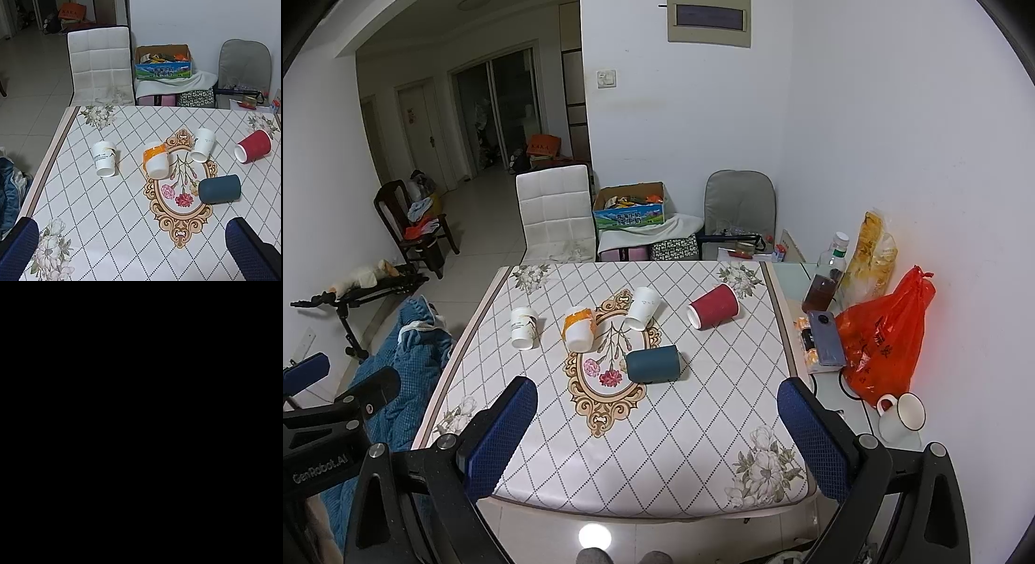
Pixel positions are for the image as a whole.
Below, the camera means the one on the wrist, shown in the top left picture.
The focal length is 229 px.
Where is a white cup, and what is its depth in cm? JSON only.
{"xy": [203, 140], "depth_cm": 67.3}
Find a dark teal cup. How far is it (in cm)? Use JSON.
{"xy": [219, 189], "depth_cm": 55.9}
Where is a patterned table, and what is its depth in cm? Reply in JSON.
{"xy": [114, 234], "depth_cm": 55.5}
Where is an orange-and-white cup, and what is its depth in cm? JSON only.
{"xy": [156, 159], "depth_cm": 63.0}
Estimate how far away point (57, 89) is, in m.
2.383
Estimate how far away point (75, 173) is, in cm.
69.3
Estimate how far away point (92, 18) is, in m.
3.597
